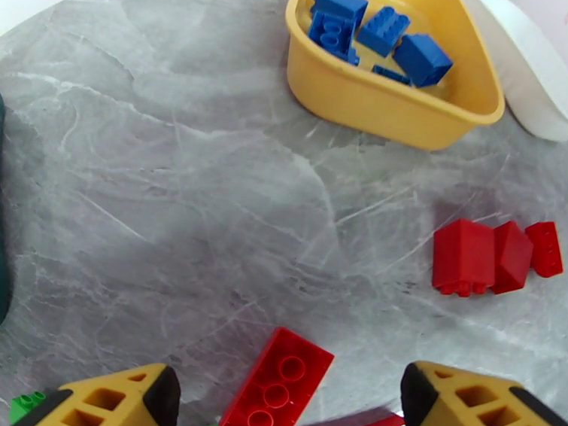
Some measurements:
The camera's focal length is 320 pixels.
The way the blue brick @ (385, 28) must go, vertically in the frame, to land at the red lego @ (283, 381) is down.
In the frame, the red lego @ (283, 381) relative to the blue brick @ (385, 28) is on the left.
The vertical direction in the picture that takes the yellow plastic tray @ (347, 95) to the blue brick @ (385, 28) is up.
toward the red lego @ (283, 381), the camera-relative depth direction for the blue brick @ (385, 28): closer
In image coordinates, the gripper lies on the following side of the yellow plastic tray @ (347, 95): left.
